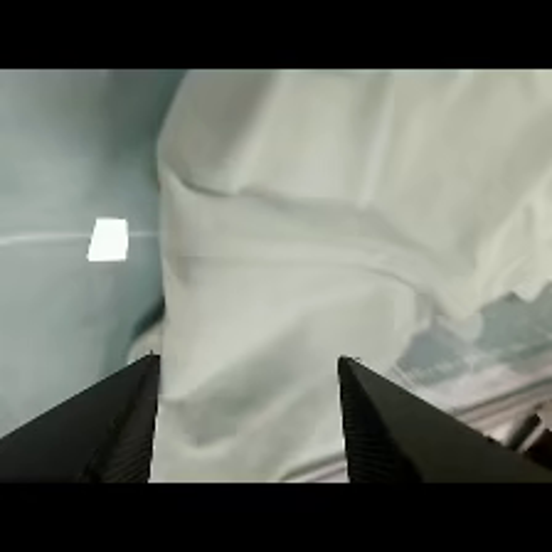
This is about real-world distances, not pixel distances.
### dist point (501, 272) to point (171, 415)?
about 0.237 m

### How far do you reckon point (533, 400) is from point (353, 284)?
about 0.398 m

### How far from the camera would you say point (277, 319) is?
about 0.280 m

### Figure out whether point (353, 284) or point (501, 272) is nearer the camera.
point (353, 284)

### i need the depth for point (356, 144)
about 0.240 m

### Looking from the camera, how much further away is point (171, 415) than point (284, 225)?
about 0.037 m

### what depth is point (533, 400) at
about 0.600 m

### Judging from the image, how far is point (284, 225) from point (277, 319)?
about 0.054 m

